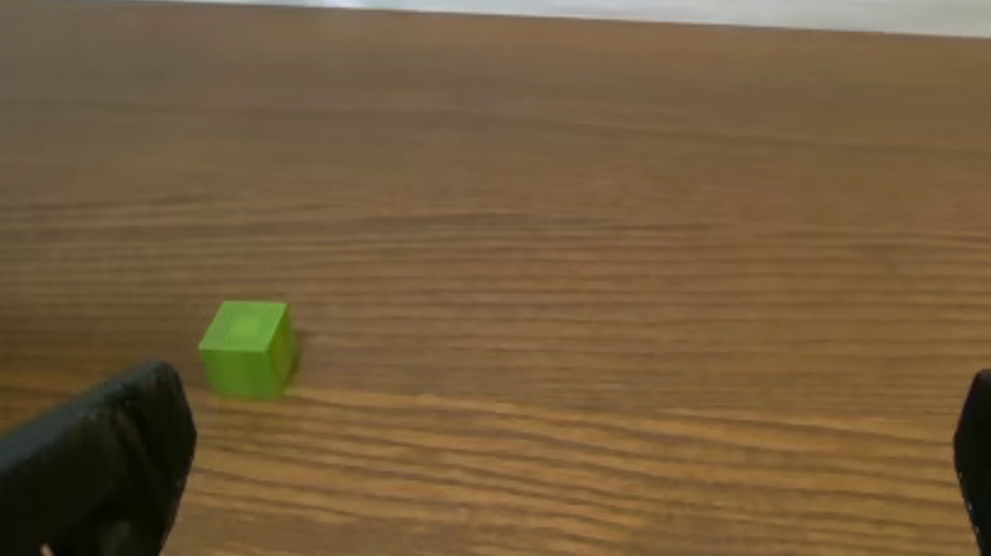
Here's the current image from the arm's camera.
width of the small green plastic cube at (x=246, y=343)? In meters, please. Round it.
Roughly 0.03 m

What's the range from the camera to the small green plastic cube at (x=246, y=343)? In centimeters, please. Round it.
Roughly 30 cm

